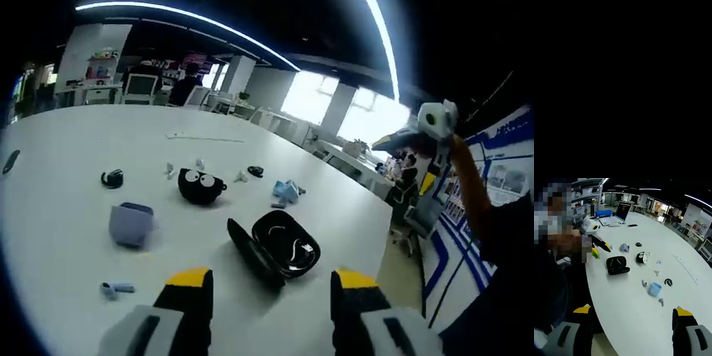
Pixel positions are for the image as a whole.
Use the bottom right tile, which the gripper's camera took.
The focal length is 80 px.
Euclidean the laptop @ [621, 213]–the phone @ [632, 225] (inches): 10
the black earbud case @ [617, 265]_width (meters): 0.09
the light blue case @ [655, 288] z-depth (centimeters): 29
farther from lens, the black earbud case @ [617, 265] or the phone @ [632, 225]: phone
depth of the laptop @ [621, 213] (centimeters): 74
